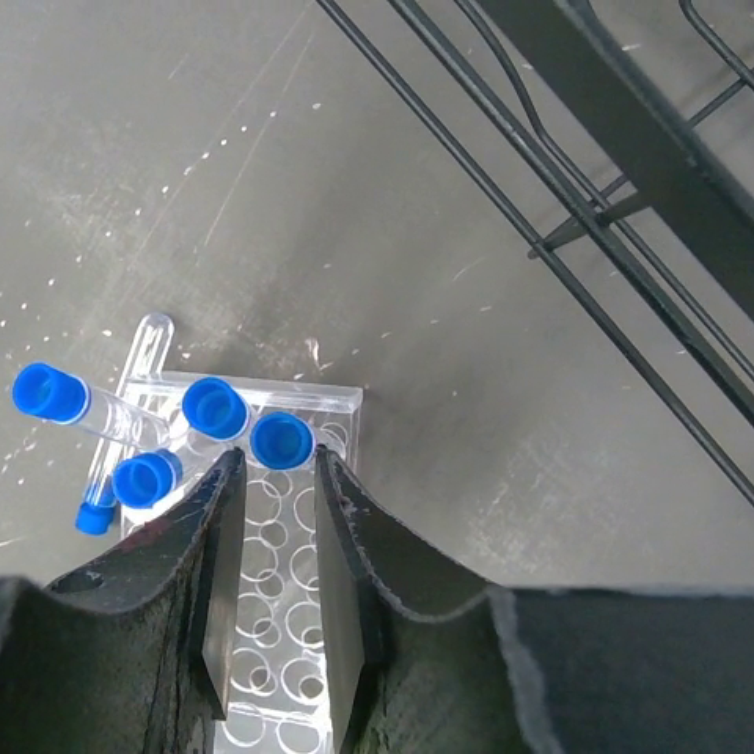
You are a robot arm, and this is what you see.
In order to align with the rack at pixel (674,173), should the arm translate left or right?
Right
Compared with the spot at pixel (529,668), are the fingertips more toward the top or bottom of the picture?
Top
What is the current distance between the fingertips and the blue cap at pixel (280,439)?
Approx. 1.9 cm
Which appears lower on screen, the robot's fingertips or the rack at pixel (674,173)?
The robot's fingertips
